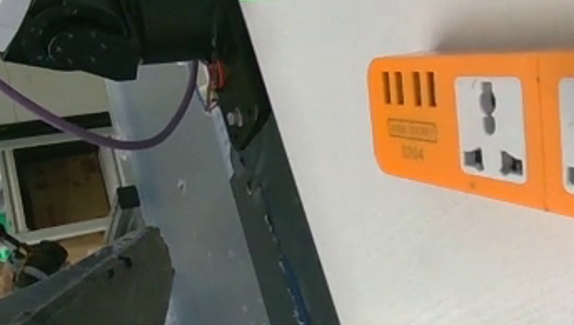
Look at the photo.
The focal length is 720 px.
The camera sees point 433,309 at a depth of 0.336 metres.
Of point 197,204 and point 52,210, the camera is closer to point 197,204.
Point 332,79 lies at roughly 0.395 metres from the camera.
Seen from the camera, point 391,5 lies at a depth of 0.328 metres.
